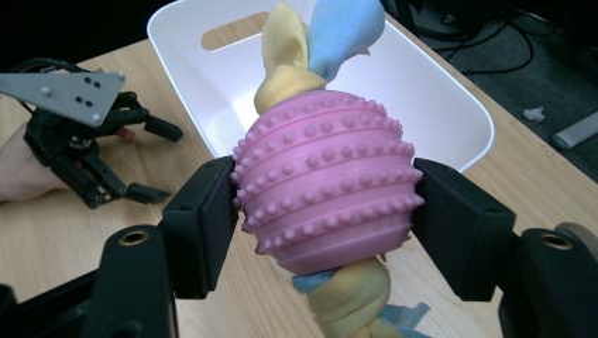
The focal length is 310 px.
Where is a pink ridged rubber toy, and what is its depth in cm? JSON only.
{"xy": [325, 175], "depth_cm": 7.0}
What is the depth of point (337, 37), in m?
0.090
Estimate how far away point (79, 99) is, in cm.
24.1
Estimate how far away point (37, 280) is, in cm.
29.6
